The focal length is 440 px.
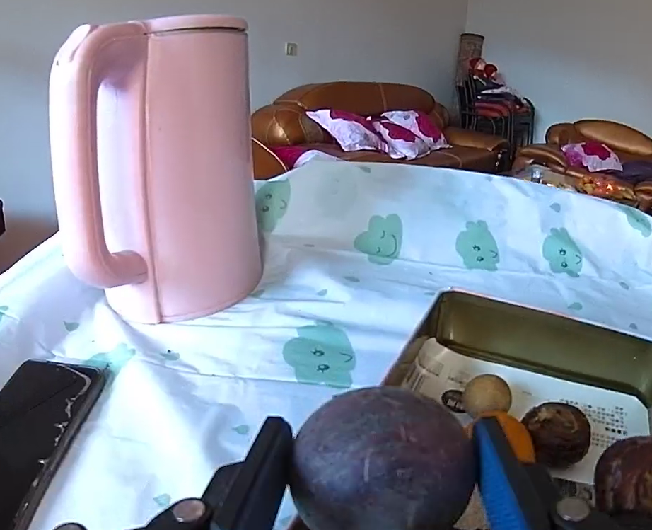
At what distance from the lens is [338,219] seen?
0.419 m

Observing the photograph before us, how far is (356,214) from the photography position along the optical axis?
0.419 meters

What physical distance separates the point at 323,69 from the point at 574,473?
3.216 meters

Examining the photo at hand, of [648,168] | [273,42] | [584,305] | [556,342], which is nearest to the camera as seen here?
[556,342]

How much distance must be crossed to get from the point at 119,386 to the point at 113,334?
0.205ft

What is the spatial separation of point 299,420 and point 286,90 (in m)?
2.917

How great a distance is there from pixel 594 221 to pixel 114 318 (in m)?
0.470

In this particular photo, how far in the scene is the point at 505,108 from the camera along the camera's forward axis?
367.1 cm

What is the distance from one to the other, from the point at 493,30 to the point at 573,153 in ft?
6.188

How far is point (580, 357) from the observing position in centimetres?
22.5

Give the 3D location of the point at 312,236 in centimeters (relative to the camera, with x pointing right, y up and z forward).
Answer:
(-1.3, 2.7, 41.5)

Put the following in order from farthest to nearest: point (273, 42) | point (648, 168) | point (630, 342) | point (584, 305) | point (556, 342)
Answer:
point (648, 168)
point (273, 42)
point (584, 305)
point (556, 342)
point (630, 342)

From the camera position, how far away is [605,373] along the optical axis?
21.8 centimetres

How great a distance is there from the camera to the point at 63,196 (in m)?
0.209

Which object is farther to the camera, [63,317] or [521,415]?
[63,317]

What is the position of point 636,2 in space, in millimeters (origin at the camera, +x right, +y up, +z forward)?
(2860, 2743, 2842)

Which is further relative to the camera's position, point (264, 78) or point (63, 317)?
point (264, 78)

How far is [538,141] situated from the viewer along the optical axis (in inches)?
158.71

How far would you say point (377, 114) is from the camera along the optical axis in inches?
118.99

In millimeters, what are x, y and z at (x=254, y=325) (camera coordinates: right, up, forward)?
(-50, -41, 292)

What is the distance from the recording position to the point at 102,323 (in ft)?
0.973

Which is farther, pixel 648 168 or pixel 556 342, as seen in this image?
pixel 648 168

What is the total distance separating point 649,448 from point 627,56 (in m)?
4.615
